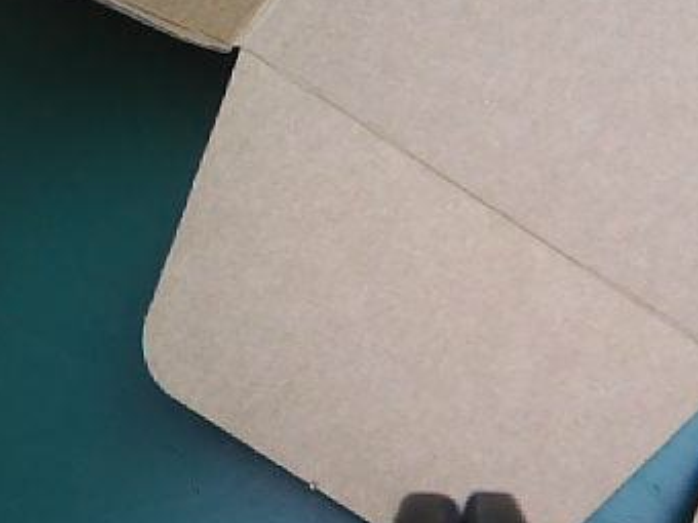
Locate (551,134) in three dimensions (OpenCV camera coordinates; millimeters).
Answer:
(65, -41, 321)

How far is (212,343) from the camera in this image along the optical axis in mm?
300

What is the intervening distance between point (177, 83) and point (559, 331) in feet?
0.485

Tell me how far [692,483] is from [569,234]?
0.083 m

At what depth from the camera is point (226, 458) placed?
30.2 cm

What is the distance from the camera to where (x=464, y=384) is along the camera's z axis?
0.298 metres

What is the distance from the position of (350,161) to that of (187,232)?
0.178 ft

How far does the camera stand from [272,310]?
30.4 cm

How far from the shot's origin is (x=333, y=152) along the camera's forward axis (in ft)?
1.052

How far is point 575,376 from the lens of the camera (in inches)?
11.71

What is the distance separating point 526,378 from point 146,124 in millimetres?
147

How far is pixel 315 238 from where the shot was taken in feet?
1.023

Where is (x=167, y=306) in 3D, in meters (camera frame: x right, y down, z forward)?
(-0.053, 0.013, 0.304)

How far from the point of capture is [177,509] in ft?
0.980

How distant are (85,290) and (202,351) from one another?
1.85 inches

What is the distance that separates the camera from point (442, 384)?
0.976 ft

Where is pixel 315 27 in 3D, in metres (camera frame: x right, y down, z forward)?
(-0.011, -0.076, 0.334)

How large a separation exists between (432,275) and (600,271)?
0.052 metres
